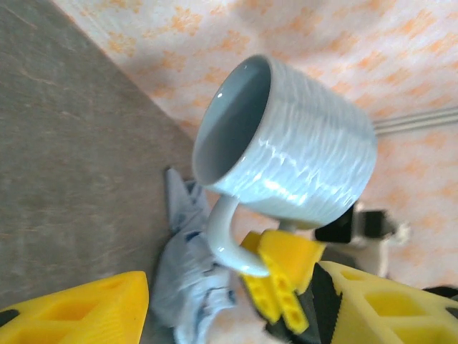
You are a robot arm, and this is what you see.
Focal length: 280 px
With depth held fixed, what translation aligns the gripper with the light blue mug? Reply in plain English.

Adjust 0.030m to the right and 0.016m up.

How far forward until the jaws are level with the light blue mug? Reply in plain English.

I'd say 0.076m.

